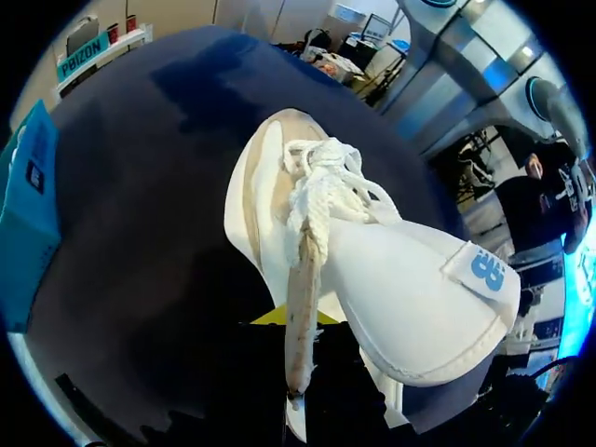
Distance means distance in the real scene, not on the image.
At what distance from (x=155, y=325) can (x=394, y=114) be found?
2.876ft

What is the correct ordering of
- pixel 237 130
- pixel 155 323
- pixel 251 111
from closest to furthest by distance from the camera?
pixel 155 323 < pixel 237 130 < pixel 251 111

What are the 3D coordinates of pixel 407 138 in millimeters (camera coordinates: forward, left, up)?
(598, -417, 337)

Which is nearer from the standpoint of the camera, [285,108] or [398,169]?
[285,108]

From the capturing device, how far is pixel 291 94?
0.316 meters

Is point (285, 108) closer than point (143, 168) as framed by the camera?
No

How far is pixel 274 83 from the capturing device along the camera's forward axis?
318 millimetres

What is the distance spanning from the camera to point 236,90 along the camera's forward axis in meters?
0.285

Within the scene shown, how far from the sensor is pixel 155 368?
0.134m

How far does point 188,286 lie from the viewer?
0.180 meters

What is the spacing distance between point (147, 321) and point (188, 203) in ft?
0.482

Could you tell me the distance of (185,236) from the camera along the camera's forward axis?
195 mm

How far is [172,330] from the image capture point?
0.158m

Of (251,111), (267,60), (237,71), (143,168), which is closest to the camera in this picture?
(143,168)

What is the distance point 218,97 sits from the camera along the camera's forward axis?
0.270m

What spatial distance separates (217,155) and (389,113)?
706 mm

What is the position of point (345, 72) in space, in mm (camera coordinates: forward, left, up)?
(1575, -534, 1676)

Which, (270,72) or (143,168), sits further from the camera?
(270,72)

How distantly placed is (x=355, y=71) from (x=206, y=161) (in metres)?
2.288

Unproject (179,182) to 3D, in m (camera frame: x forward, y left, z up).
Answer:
(0.210, 0.146, 0.057)

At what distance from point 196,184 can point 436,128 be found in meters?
0.750

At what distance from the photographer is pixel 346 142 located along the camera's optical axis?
308mm

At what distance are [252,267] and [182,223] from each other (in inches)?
3.78
